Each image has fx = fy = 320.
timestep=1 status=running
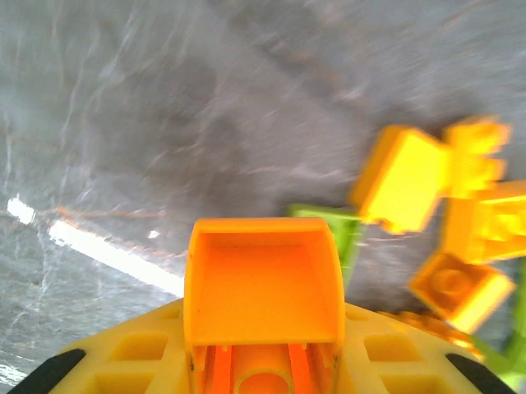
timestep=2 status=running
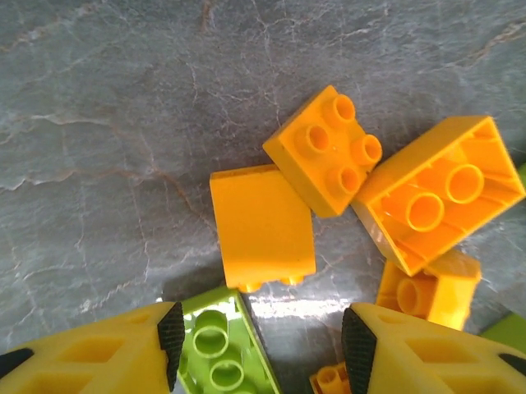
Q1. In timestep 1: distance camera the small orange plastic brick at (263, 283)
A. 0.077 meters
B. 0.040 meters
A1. A.

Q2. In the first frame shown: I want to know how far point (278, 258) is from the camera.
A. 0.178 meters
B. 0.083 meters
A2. B.

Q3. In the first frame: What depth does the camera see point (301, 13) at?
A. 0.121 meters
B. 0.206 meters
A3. A.

